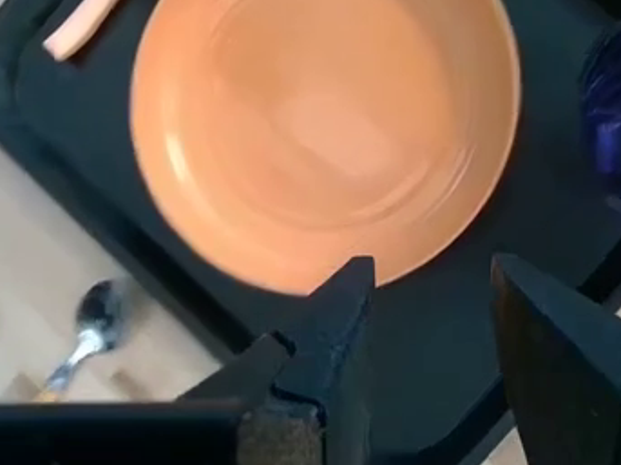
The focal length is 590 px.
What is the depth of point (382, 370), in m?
0.387
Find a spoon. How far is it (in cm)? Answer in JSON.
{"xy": [102, 313], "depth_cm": 40.3}
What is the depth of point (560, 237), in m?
0.374
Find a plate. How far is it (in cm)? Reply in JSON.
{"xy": [326, 87], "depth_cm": 39.8}
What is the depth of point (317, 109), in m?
0.399
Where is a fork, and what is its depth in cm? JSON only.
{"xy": [76, 29], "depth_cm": 42.0}
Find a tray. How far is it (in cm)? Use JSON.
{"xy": [53, 105], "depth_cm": 43.4}
